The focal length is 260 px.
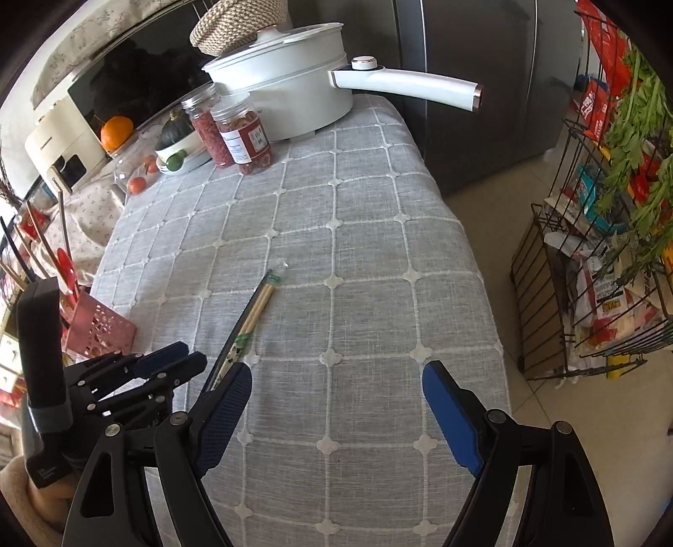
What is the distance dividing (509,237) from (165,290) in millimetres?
734

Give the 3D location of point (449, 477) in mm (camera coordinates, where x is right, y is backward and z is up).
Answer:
(79, -139, -129)

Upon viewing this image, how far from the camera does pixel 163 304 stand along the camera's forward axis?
0.865ft

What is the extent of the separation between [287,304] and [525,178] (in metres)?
0.880

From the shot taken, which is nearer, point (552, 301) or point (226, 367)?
point (226, 367)

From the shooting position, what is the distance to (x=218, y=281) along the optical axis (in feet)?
0.858

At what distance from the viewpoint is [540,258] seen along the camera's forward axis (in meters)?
0.338

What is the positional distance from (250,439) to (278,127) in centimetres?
39.7

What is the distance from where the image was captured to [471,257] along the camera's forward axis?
0.222 m

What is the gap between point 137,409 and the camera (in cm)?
10.5

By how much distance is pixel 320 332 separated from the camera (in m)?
0.214

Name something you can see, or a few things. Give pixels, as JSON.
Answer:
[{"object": "red spoon", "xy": [67, 265]}]

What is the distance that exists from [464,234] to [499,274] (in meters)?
0.373

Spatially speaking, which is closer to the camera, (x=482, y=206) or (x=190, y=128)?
(x=190, y=128)

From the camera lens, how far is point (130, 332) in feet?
0.810

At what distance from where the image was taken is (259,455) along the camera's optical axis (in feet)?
0.569

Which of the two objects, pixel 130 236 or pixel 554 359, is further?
pixel 130 236

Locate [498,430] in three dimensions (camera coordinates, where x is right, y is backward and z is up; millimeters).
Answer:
(51, -63, -43)
